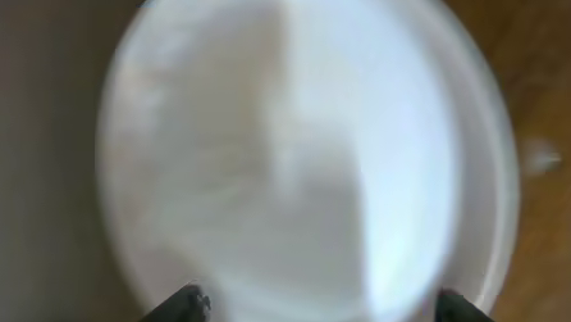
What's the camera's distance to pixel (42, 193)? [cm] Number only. 30.6
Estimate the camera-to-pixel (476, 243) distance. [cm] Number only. 14.3
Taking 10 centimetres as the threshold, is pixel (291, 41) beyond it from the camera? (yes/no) yes
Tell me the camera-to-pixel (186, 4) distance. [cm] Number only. 18.4
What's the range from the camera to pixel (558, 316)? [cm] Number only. 13.9
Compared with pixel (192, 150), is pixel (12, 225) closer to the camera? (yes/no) no
